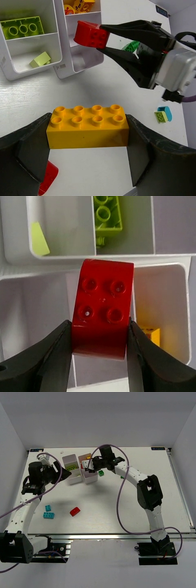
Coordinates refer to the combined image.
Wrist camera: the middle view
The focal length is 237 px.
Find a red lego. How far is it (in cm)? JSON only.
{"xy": [104, 308], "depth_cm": 13.3}
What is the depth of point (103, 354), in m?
0.138
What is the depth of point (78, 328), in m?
0.133
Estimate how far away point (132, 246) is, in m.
0.231
